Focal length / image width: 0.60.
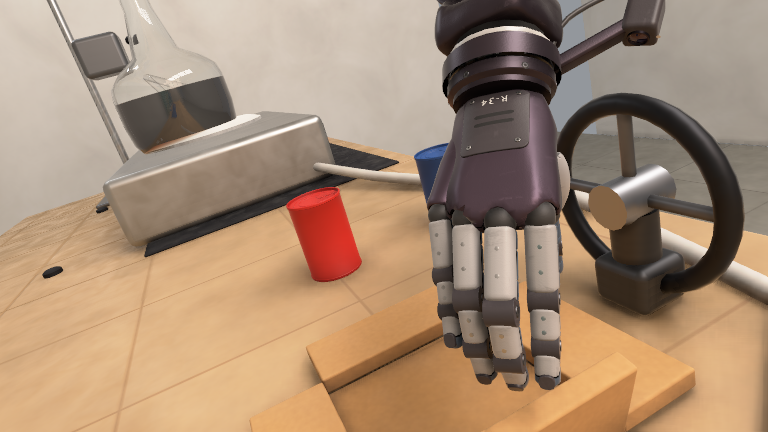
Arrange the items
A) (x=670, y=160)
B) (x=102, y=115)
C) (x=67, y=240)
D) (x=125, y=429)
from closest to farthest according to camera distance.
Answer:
(x=125, y=429)
(x=67, y=240)
(x=102, y=115)
(x=670, y=160)

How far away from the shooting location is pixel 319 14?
2755mm

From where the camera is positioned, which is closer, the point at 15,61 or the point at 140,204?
the point at 140,204

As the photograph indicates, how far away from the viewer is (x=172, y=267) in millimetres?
793

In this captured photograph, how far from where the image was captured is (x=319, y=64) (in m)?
2.816

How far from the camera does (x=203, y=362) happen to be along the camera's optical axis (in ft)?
1.572

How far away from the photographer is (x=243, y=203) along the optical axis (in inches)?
39.63

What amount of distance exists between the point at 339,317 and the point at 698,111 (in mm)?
3320

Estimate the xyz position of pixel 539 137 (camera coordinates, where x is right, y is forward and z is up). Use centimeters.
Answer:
(7.5, 22.7, 3.8)

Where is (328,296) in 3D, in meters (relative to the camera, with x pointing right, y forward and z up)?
(-0.064, 0.541, -0.093)

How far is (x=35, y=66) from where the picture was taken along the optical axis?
2301 millimetres

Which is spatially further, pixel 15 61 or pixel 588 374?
pixel 15 61

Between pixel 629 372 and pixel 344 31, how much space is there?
2.876 metres

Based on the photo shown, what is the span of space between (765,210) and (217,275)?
2.370m

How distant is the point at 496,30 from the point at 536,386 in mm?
233

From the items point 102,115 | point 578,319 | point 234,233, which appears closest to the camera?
point 578,319

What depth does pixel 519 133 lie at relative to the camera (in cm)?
22.8

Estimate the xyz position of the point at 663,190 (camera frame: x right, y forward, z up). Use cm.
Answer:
(20.6, 34.7, 1.9)

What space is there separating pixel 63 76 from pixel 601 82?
3.504m

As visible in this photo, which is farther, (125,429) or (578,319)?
(125,429)

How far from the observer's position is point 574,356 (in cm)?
32.2

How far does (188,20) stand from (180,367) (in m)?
2.497

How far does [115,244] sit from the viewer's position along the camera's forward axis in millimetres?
1056
